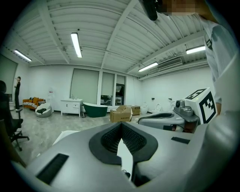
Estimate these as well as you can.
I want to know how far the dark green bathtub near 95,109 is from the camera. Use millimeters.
approx. 2541 mm
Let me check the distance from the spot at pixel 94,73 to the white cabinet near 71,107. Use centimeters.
approx. 229.7 cm
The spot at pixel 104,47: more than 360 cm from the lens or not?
no
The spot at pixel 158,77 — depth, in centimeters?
approx. 337.7 cm
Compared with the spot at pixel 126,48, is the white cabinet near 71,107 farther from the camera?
yes
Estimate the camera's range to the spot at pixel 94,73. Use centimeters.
approx. 321.5 cm
